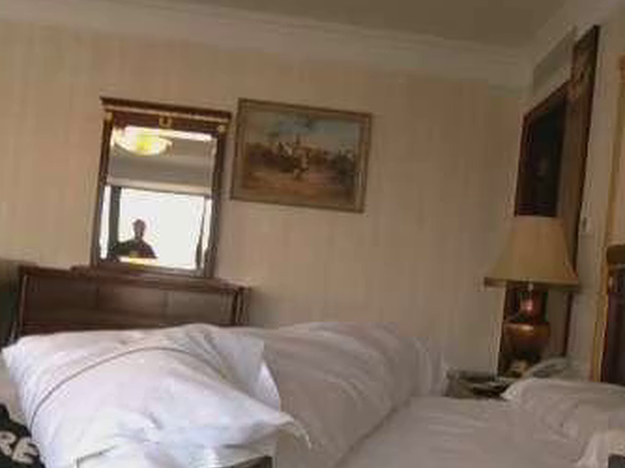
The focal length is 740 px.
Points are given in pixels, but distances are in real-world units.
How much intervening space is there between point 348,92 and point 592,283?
6.671 feet

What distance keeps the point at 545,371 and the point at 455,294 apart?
61.84 inches

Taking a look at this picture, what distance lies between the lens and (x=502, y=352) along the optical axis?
4216 millimetres

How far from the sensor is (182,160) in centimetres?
442.6

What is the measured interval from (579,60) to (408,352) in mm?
1922

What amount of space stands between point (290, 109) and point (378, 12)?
0.76 metres

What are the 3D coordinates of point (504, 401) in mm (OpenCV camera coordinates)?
(674, 590, 2505)

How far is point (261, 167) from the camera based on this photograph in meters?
4.46

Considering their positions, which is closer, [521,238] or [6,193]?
[521,238]

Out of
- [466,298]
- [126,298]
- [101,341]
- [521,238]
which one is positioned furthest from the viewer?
[466,298]

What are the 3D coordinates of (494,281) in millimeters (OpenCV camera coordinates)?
(797, 208, 3155)

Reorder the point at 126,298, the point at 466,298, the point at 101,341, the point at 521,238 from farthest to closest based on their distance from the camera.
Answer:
the point at 466,298
the point at 126,298
the point at 521,238
the point at 101,341

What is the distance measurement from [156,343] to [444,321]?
3502 mm

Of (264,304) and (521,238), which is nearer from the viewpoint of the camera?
(521,238)

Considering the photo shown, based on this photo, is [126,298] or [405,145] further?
[405,145]

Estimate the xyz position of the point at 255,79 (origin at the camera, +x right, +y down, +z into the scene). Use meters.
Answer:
(-0.320, -0.895, 4.495)

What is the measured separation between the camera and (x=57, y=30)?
4502 mm

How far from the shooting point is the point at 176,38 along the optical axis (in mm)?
4508

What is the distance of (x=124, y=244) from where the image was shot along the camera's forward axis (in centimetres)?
439.4

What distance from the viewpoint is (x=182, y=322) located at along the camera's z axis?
12.921 ft

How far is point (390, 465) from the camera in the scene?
146.7cm

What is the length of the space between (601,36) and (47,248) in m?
3.18

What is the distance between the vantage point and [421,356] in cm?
244.3
